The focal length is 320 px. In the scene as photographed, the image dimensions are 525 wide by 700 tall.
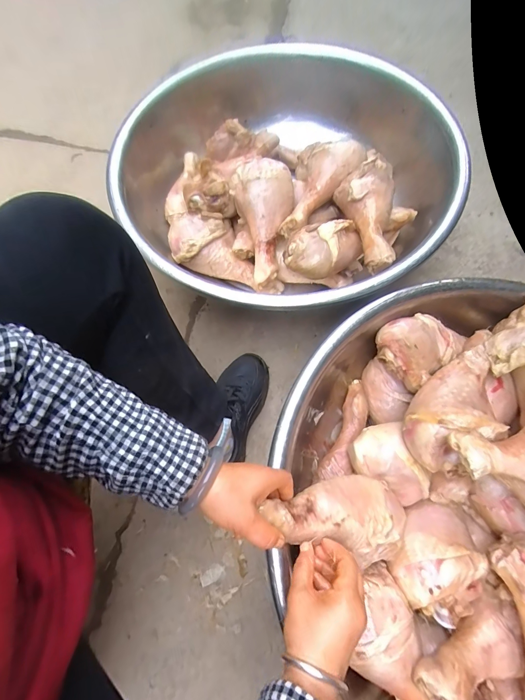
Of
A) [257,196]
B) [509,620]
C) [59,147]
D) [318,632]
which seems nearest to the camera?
[318,632]

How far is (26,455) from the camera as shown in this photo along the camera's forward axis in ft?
0.871

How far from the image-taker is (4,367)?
242 mm

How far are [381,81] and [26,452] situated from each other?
1008 mm

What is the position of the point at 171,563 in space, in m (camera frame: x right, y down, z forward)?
(-0.152, 0.356, 0.532)

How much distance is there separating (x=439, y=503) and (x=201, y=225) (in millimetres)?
676

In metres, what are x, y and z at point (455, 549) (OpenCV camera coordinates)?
(0.254, 0.263, 0.420)

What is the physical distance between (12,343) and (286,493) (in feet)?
1.018

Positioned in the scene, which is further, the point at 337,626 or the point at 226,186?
the point at 226,186

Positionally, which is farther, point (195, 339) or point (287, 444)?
point (195, 339)

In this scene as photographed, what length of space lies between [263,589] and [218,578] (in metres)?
0.075

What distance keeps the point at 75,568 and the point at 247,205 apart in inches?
25.02

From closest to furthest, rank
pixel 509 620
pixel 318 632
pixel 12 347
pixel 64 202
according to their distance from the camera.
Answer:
pixel 12 347, pixel 318 632, pixel 64 202, pixel 509 620

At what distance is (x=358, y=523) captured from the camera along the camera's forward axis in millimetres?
390

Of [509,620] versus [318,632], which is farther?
[509,620]

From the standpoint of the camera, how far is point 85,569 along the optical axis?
334 mm

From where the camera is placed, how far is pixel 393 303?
0.515m

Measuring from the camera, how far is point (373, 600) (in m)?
0.400

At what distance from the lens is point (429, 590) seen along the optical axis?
408 mm

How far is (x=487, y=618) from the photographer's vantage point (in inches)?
16.54

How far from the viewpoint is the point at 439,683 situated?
14.35 inches

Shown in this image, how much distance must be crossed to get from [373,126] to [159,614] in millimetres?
1165

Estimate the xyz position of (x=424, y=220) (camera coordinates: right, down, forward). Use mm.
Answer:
(338, -270, 666)
